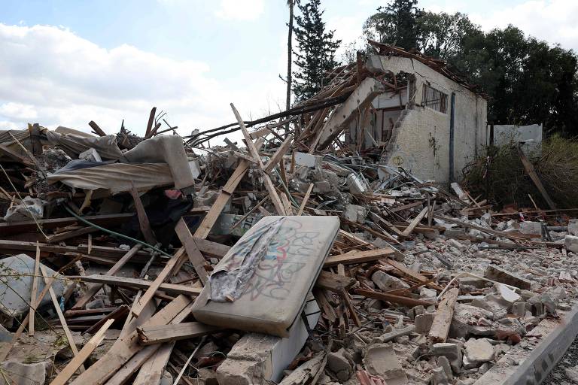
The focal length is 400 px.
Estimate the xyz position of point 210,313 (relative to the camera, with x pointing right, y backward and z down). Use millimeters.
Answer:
(-617, -3133, 953)

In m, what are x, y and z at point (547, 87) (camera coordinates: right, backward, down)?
(15.24, -23.56, -6.19)

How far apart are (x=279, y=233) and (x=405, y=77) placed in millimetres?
9993

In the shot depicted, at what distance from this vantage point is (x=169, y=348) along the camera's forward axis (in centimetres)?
311

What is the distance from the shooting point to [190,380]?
9.58 feet

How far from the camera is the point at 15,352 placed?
3.12 m

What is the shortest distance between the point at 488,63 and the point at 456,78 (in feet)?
39.7

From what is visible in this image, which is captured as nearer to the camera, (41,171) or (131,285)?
(131,285)

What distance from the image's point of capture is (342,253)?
4.54 m

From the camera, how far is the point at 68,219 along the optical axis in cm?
511

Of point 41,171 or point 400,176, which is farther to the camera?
point 400,176

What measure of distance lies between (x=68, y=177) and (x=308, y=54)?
992 inches

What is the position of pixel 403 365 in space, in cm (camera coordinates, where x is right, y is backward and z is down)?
(89, -312, 135)

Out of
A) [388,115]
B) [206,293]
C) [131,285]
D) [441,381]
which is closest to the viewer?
[441,381]

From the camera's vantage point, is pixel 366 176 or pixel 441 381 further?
pixel 366 176

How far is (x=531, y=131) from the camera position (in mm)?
17172

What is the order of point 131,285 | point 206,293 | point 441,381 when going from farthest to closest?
point 131,285
point 206,293
point 441,381

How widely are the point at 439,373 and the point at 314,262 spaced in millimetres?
1236

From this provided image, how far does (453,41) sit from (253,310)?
29.6 metres

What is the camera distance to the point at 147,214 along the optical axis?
5.31 meters

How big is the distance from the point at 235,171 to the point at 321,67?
23.2 meters

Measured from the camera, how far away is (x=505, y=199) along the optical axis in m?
13.2

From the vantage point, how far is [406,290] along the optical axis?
432 centimetres
